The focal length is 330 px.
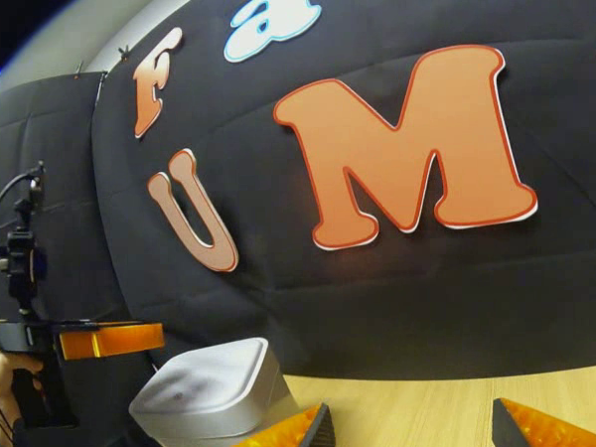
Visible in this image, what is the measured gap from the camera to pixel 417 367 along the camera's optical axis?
0.591 meters

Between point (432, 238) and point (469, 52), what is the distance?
14.18 inches

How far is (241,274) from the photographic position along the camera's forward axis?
0.705 m

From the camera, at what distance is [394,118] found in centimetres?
46.9

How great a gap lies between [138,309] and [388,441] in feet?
2.670

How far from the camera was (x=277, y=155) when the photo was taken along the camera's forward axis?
59.6 centimetres

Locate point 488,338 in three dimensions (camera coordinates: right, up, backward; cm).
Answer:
(34.6, -24.1, -48.2)

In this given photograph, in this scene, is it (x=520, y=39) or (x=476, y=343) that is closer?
(x=520, y=39)

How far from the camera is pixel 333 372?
2.312ft

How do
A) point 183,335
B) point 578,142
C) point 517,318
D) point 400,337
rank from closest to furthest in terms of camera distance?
point 578,142 < point 517,318 < point 400,337 < point 183,335

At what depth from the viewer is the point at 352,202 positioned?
0.546m

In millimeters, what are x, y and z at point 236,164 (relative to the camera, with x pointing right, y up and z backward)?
(-130, 137, -642)

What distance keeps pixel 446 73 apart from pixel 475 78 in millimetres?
45

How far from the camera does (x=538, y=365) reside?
17.18 inches

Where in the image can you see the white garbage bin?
(209, 396)

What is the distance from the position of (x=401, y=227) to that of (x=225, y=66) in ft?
1.804

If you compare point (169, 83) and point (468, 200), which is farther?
point (169, 83)

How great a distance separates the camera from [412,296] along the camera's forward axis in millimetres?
536
